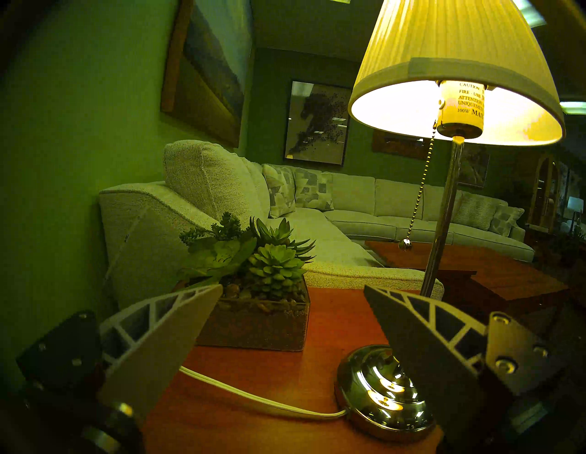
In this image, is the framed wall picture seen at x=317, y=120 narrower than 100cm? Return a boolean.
True
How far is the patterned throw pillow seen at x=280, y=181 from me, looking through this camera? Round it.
Approx. 179cm
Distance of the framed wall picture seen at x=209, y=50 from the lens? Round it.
Approx. 96cm
